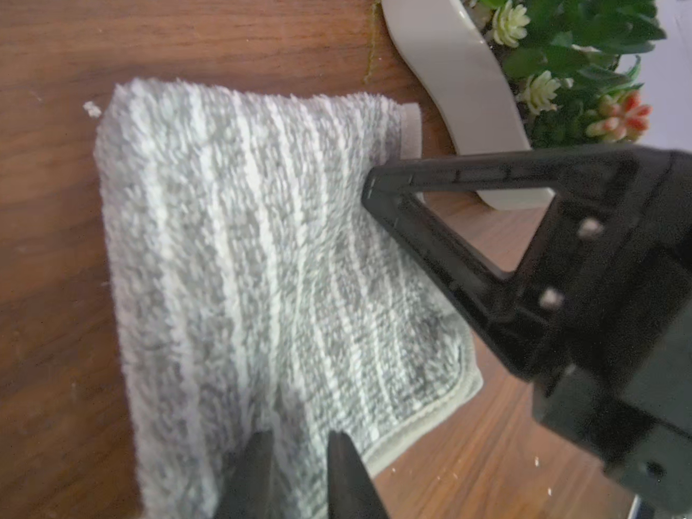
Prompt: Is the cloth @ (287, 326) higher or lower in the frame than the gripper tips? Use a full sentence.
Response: The cloth @ (287, 326) is higher in the frame.

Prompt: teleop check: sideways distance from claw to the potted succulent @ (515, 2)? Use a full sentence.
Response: The lateral offset of the potted succulent @ (515, 2) from the gripper fingertips is 9.6 cm to the right.

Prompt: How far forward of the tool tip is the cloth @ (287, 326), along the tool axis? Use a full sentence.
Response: The gripper's remaining advance to be level with the cloth @ (287, 326) is 2.7 cm.

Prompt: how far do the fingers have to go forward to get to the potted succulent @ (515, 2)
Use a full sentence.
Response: The along-axis distance from the fingertips to the potted succulent @ (515, 2) works out to 11.7 cm.

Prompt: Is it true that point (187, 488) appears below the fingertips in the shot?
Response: Yes.

